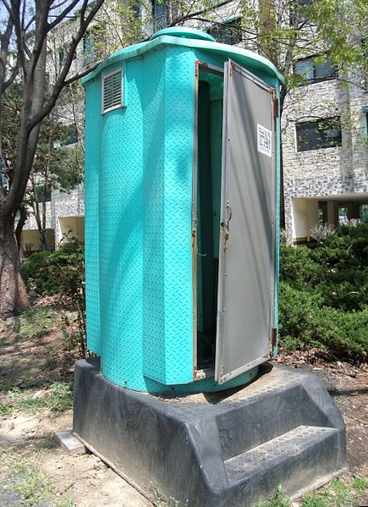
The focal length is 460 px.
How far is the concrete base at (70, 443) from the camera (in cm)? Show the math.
Opposite edges: (60, 430), (81, 454)
Actual size ≈ 24.9 cm
Size in the image = sqrt((81 - 60)^2 + (454 - 430)^2) = 32 px
Depth = focal length * actual size / size in the image = 460 * 24.9 / 32 = 357.9 cm
